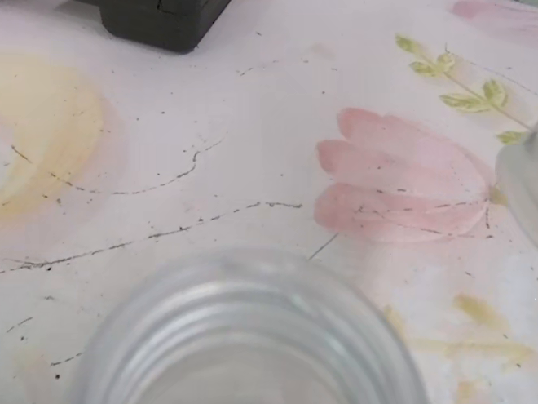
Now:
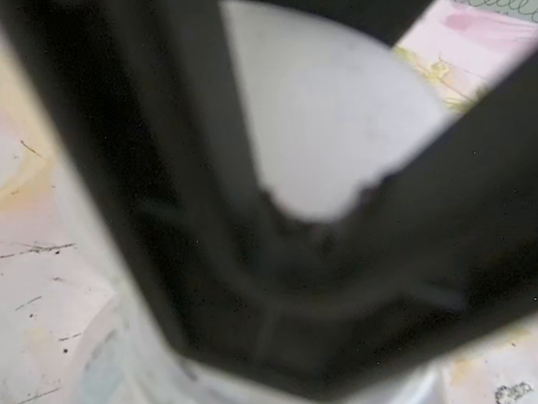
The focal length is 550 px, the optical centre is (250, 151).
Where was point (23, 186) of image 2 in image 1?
[14, 196]
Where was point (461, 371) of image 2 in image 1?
[464, 395]
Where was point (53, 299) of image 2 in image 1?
[45, 320]
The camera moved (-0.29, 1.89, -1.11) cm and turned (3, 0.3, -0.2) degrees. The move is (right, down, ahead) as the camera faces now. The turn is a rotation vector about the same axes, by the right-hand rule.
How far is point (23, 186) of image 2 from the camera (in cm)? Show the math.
In image 1: (14, 196)
Lens distortion: small
Corrected for the turn = (14, 196) rotated by (-3, -0.3, 0.2) degrees = (9, 224)
Shift in y = 224 - 186 = 38 px
Pixels from centre = 224 - 151 = 73 px
Depth = (focal length * move down - pixels from centre * move ahead) / shift = (550 * 1.89 - 73 * (-1.11)) / 38 = (1039.5 - (-81.03)) / 38 = 1120.53 / 38 = 29.5 cm
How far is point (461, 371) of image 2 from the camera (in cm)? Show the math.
In image 1: (464, 395)
Lens distortion: small, but non-square pixels can throw off triangulation
Estimated depth ~ 23.2 cm
